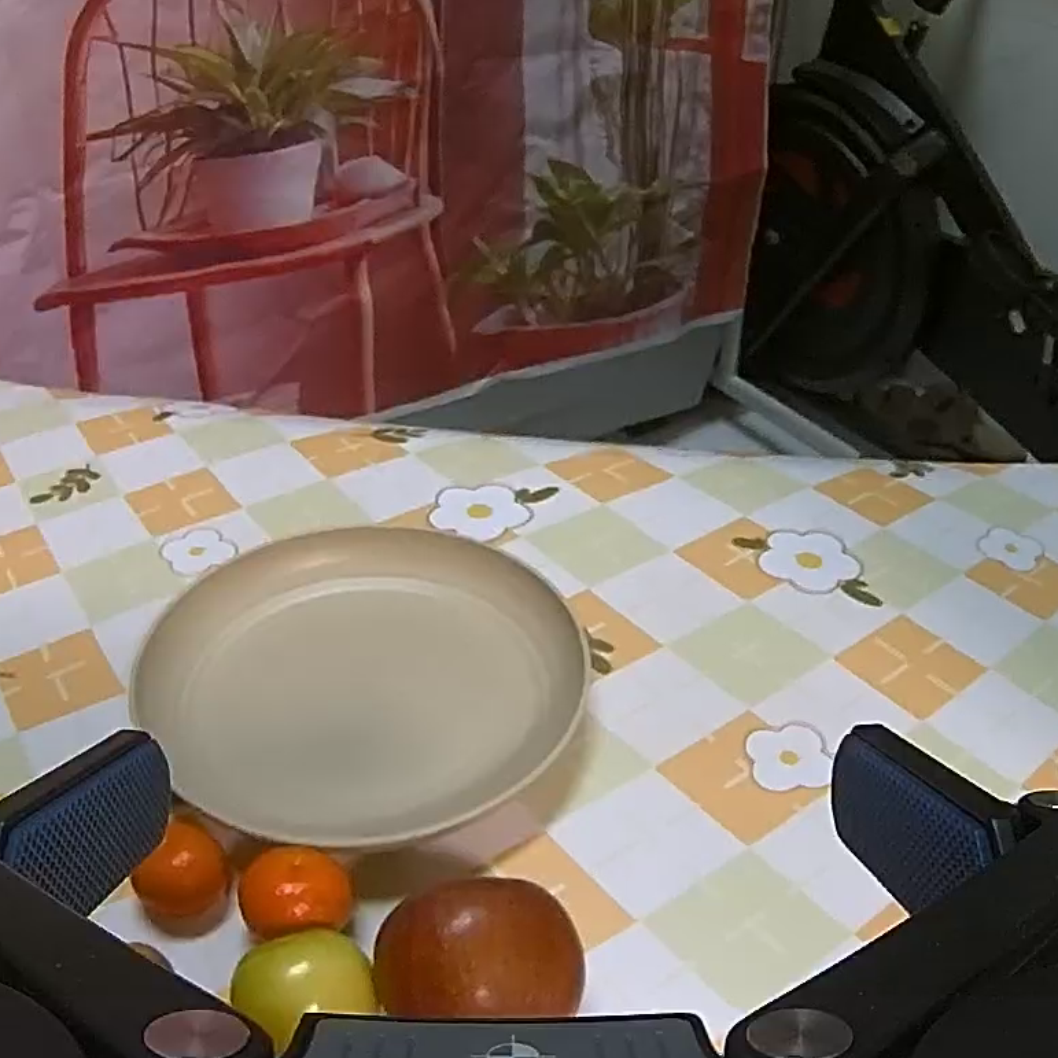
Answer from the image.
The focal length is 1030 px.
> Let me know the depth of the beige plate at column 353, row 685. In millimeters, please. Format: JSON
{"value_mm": 444}
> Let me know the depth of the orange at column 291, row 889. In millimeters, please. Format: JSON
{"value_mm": 324}
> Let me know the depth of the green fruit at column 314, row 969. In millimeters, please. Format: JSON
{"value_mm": 288}
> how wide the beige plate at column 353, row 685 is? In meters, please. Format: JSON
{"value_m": 0.193}
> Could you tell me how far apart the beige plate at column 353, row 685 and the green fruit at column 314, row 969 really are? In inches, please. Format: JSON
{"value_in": 6.6}
